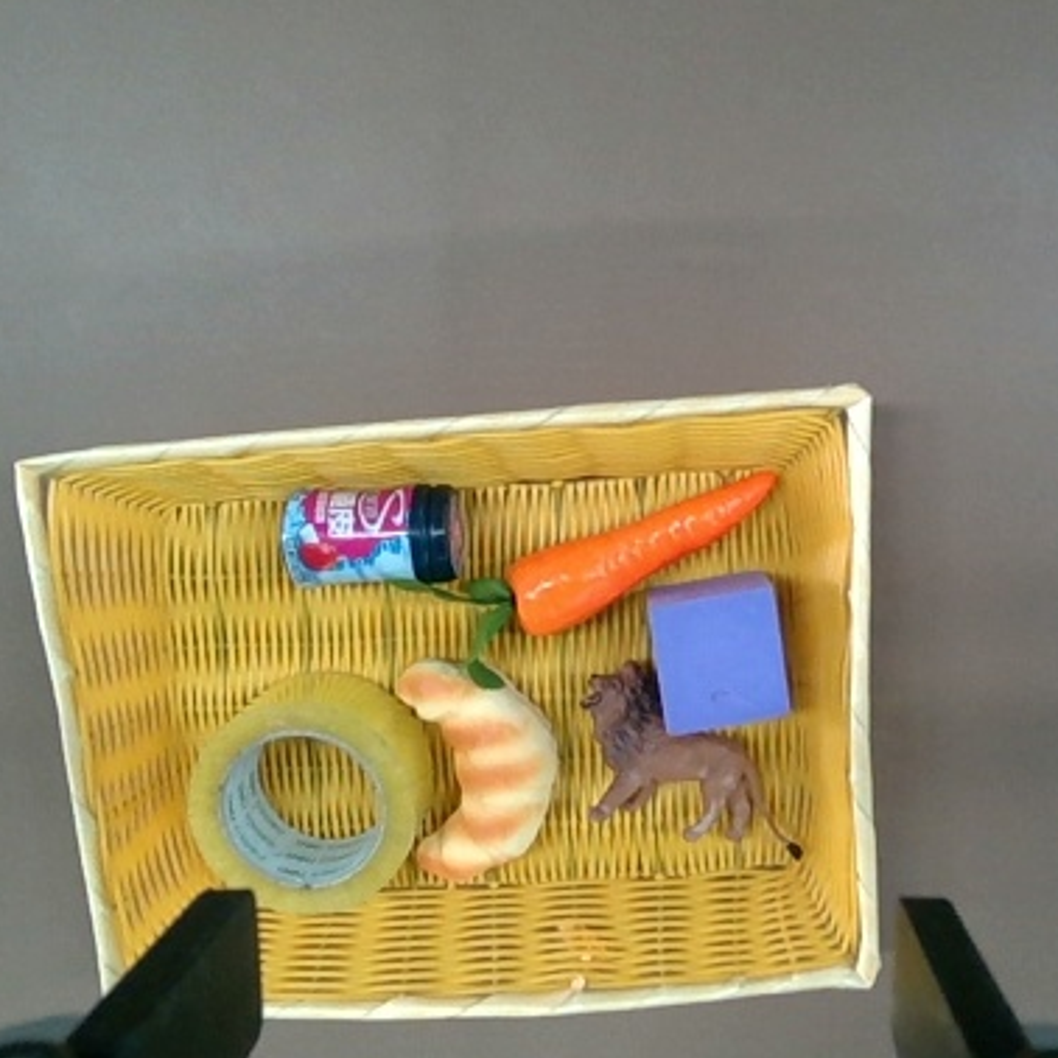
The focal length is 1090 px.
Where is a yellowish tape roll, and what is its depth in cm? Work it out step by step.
Position in the image: (306, 874)
Edges: (191, 792), (429, 792)
Apparent size = 429 − 191 = 238 px
True size ≈ 11.5 cm
Depth = focal length × true size ÷ apparent size = 1090 × 11.5 ÷ 238 = 52.7 cm
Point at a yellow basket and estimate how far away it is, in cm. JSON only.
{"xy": [169, 605], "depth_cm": 56.4}
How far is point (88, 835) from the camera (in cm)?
52.5
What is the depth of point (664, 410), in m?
0.484
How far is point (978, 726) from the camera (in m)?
0.574
